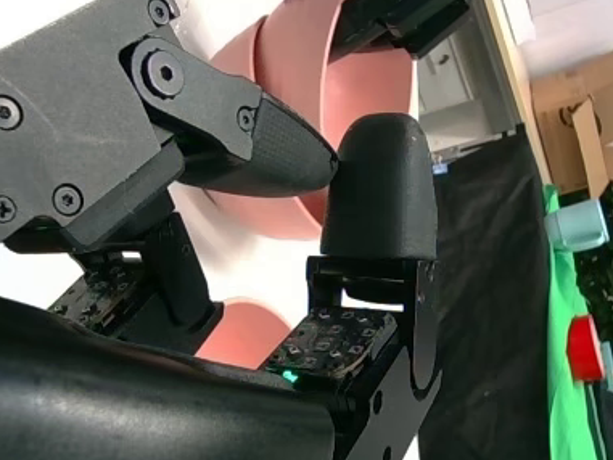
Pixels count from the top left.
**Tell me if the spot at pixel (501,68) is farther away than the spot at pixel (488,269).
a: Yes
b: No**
a

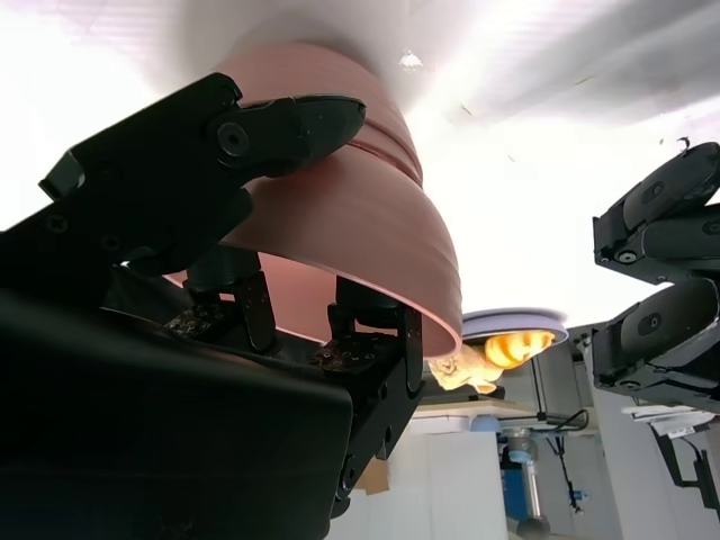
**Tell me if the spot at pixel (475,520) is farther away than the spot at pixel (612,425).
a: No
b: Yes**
a

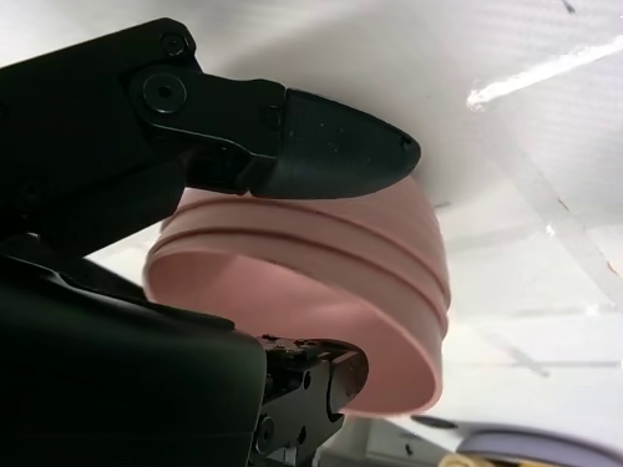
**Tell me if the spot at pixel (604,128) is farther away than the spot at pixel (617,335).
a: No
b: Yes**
a

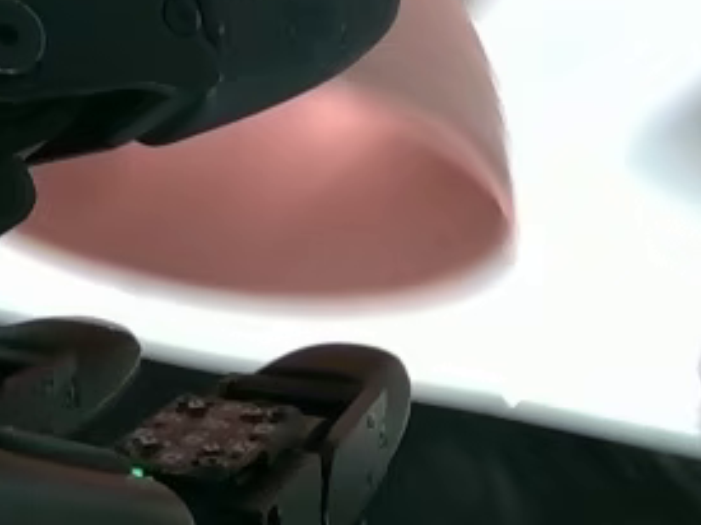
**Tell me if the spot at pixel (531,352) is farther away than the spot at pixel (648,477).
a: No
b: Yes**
a

